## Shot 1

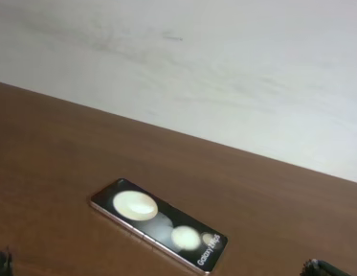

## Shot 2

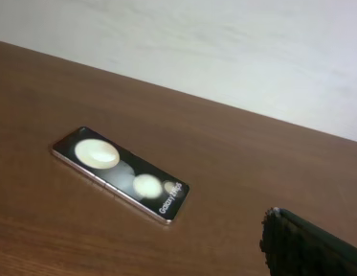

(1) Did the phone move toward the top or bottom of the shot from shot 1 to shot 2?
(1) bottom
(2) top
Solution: 2
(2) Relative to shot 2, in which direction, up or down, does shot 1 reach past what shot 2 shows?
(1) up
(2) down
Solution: 1
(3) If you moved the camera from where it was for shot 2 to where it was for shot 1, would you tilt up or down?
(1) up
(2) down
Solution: 1
